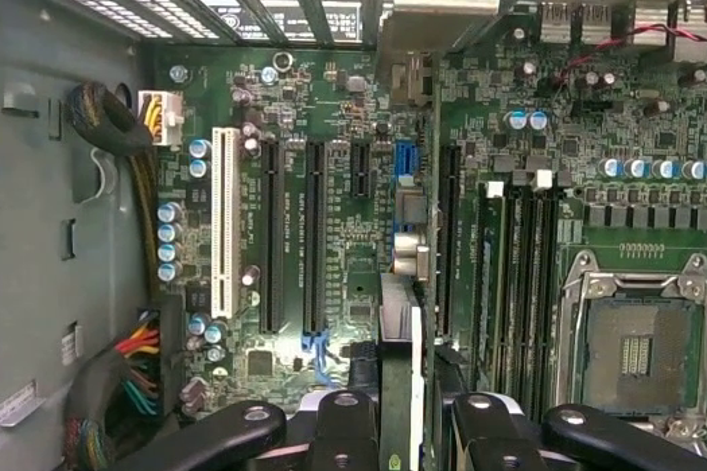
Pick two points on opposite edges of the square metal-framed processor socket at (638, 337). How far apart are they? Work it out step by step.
Physical size ≈ 7.2 cm
Edges: (637, 417), (640, 272)
Size in pixels = √((640 − 637)² + (417 − 272)²) = 145 px
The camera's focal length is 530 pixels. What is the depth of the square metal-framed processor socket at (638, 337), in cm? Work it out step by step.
Distance = focal length × physical size / size in pixels = 530 × 7.2 / 145 = 26.3 cm
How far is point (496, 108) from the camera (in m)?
0.248
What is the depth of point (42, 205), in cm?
17.4
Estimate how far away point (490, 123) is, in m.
0.248
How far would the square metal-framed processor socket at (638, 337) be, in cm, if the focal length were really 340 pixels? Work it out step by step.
Distance = focal length × physical size / size in pixels = 340 × 7.2 / 145 = 16.9 cm
